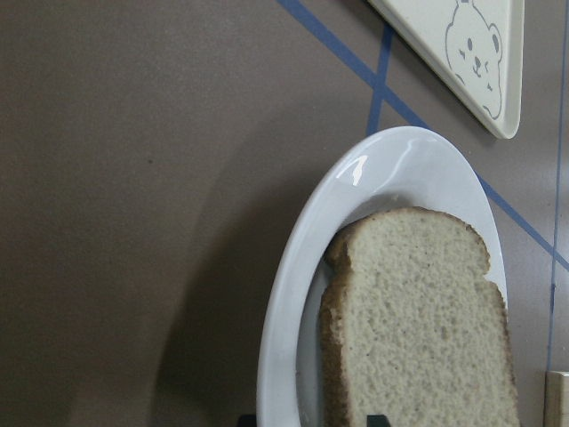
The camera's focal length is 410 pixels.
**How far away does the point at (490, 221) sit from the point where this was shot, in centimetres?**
Its depth is about 27 cm.

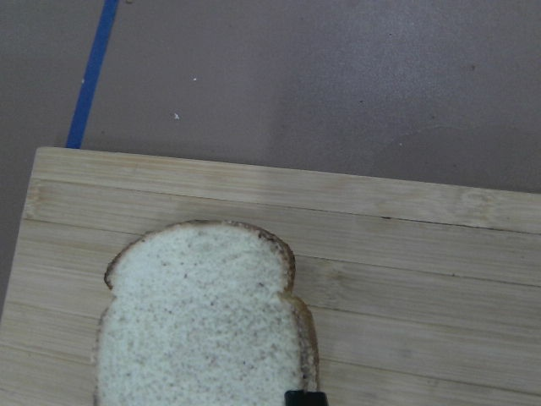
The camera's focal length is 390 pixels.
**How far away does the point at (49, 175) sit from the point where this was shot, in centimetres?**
Its depth is about 22 cm.

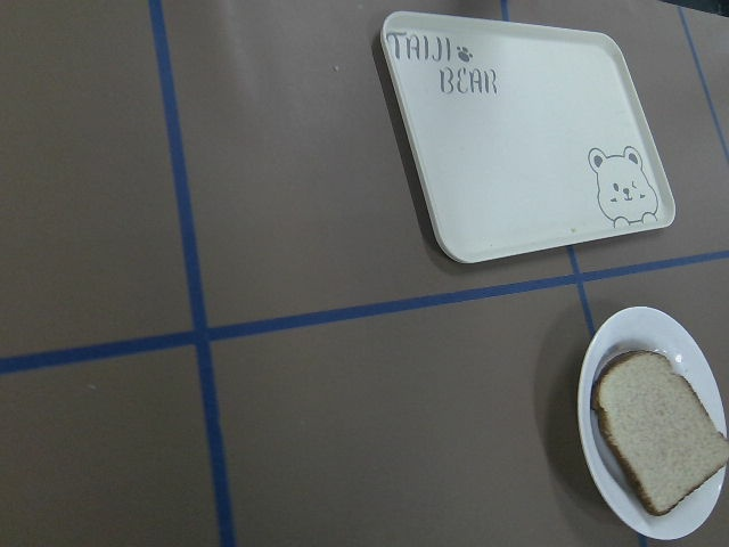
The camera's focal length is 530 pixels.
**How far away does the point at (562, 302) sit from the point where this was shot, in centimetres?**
Its depth is about 55 cm.

